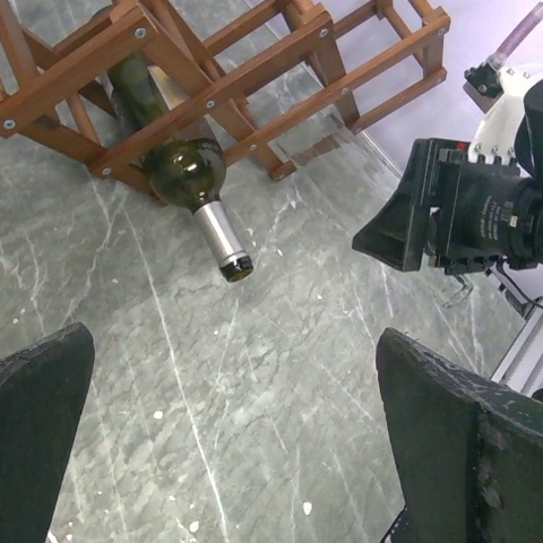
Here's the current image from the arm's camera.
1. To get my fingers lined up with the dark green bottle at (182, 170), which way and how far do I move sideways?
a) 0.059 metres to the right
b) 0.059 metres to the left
b)
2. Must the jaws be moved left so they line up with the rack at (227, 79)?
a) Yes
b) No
a)
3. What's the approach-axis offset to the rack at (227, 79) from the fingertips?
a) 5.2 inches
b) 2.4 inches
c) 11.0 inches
c)
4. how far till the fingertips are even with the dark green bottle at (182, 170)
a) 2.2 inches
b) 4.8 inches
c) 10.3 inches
c)
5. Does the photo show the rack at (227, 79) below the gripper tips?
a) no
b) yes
a)
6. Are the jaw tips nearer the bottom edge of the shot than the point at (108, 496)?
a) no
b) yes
a)
